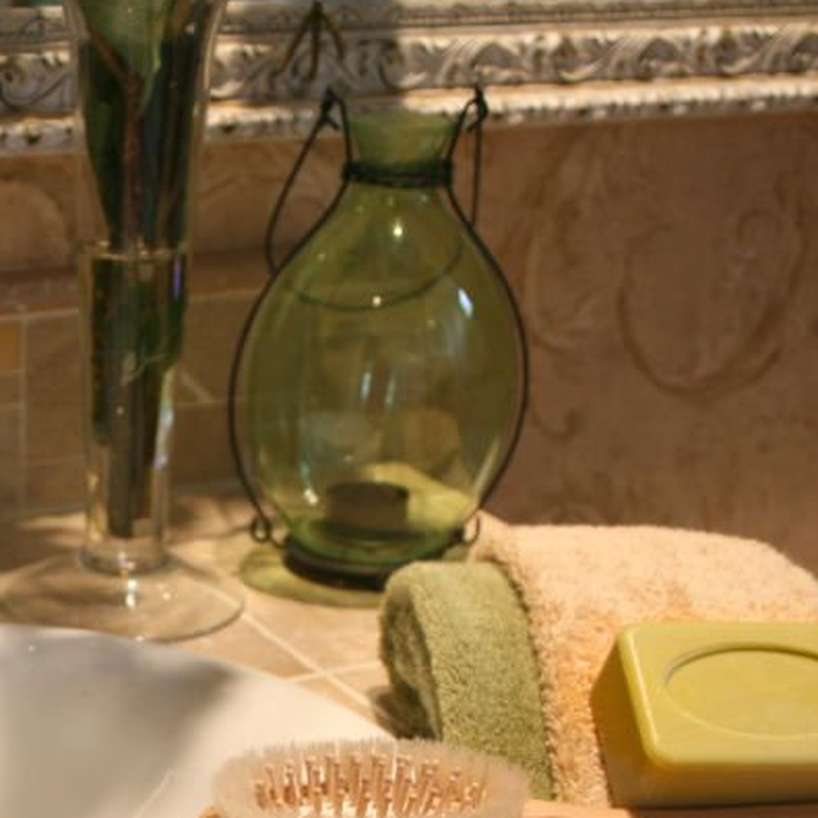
the peach towel @ (573,653) camera distance:
1031 millimetres.
the green glass lantern @ (381,360) end-to-end length:
197 millimetres.
width (the green glass lantern @ (381,360)):
118 millimetres.
nearer to lens (the yellow soap bar @ (746,713) / the green glass lantern @ (381,360)):
The yellow soap bar.
